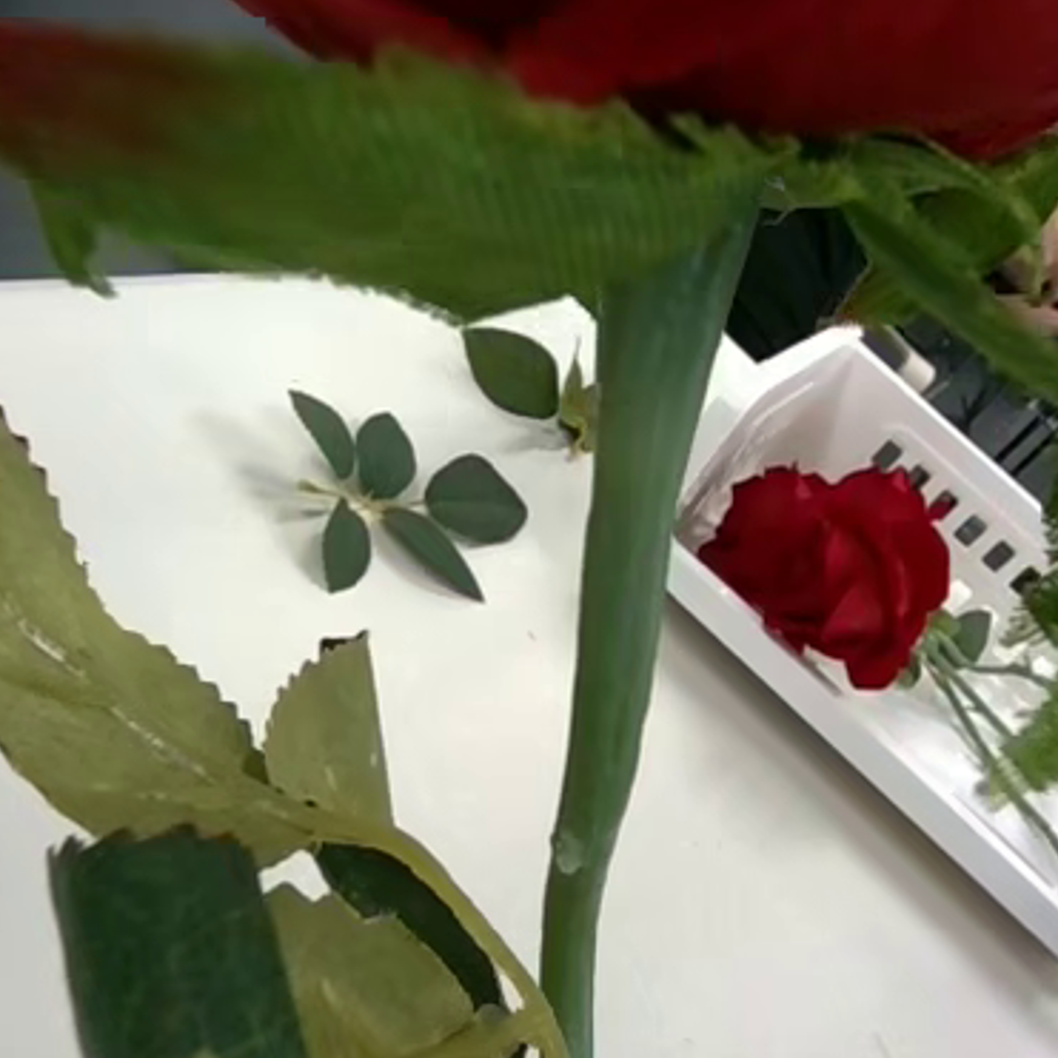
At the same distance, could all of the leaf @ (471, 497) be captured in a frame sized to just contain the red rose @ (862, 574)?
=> Yes.
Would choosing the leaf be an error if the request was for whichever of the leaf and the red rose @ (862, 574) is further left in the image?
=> No.
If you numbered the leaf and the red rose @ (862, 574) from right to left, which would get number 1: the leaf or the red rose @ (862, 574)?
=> The red rose.
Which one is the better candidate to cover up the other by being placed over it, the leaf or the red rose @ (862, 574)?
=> The red rose.
